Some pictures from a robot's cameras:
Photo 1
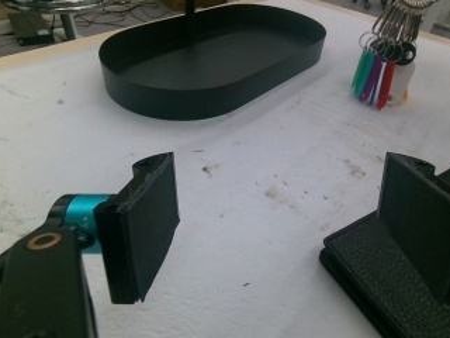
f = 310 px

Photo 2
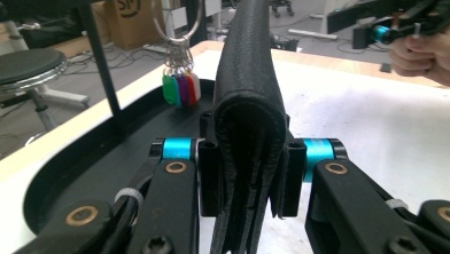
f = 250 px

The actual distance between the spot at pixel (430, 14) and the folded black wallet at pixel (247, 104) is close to 28 cm.
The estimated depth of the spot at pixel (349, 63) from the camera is 54 cm.
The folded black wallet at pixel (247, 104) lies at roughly 7 cm from the camera.
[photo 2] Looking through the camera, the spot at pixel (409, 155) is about 30 cm away.
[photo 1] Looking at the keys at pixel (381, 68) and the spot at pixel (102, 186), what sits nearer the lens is the spot at pixel (102, 186).
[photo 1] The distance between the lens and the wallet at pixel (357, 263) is 16 cm.
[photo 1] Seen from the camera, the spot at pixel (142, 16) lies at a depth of 227 cm.
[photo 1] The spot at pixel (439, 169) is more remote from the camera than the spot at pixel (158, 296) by 8 cm.
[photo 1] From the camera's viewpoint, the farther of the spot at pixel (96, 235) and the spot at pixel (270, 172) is the spot at pixel (270, 172).
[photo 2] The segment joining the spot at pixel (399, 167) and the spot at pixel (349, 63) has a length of 32 cm.
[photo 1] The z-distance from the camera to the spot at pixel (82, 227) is 8 cm.
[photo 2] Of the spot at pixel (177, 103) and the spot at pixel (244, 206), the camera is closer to the spot at pixel (244, 206).
